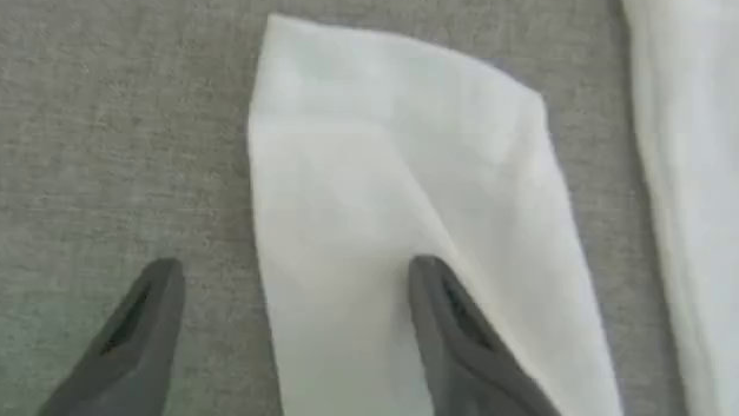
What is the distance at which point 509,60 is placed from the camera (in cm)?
14.2

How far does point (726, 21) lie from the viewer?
15.2cm

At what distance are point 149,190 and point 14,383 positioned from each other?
0.159 ft

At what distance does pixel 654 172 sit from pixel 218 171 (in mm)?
98

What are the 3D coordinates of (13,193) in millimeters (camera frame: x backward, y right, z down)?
(-113, -76, -3)

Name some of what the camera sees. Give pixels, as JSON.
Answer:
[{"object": "sleeve cuff", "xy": [401, 175]}]

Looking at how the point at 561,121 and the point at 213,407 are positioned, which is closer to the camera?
the point at 213,407

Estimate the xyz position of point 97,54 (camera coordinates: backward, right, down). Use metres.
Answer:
(-0.121, -0.060, -0.034)

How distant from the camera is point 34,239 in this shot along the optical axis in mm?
113

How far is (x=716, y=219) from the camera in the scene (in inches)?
5.54

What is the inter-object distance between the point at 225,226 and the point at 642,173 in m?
0.095

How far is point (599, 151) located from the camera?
5.59 inches

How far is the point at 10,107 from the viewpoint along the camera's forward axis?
0.116m

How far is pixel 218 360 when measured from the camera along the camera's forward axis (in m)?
0.114

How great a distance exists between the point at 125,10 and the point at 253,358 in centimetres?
8.1

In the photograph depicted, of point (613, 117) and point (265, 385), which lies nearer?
point (265, 385)

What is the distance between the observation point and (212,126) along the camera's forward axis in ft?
0.407

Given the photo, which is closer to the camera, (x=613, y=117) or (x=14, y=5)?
(x=14, y=5)
